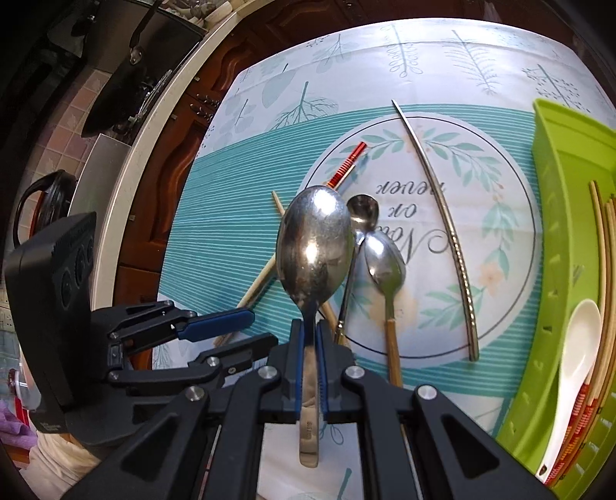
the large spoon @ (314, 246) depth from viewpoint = 111 mm.
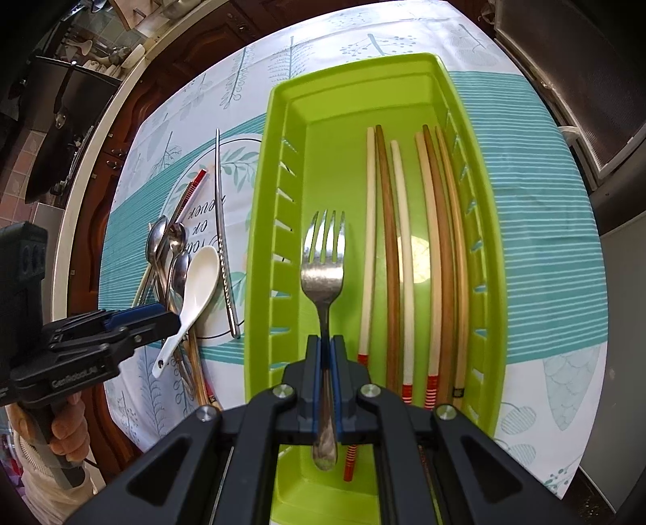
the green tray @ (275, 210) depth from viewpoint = 138 mm.
